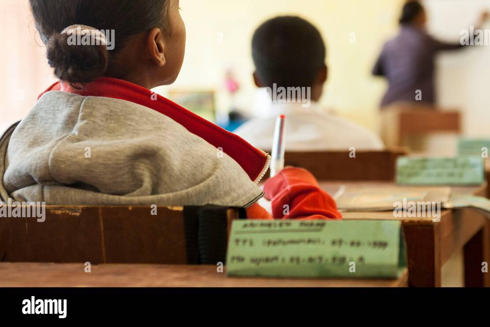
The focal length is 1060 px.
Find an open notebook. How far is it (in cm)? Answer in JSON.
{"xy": [416, 197], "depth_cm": 166.0}
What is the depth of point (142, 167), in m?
1.317
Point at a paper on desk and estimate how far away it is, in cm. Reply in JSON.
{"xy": [317, 249], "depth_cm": 114.0}
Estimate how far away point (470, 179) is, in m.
2.007
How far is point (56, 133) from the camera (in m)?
1.368
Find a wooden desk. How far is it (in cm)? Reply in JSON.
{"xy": [437, 238], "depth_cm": 142.6}
